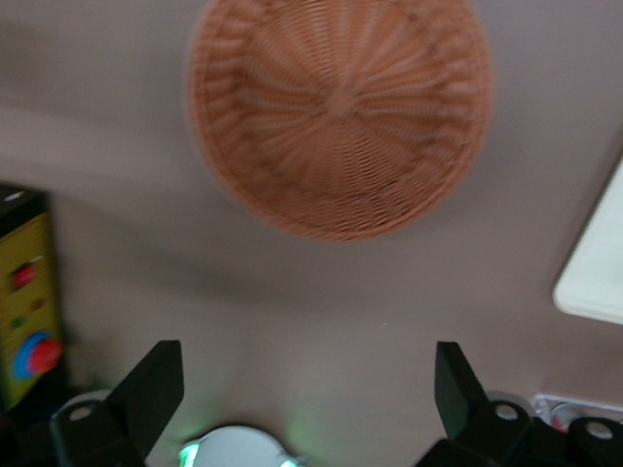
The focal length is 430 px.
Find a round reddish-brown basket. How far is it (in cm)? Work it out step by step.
Pixel: (339, 71)
Edges: (190, 89), (491, 89)
Size in the image = 491 - 190 = 301 px
True size: about 29.1 cm
Distance from the camera = focal length * true size / size in the image = 430 * 29.1 / 301 = 41.6 cm
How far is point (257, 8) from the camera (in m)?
0.413
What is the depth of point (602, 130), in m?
0.469
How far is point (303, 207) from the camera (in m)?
0.485
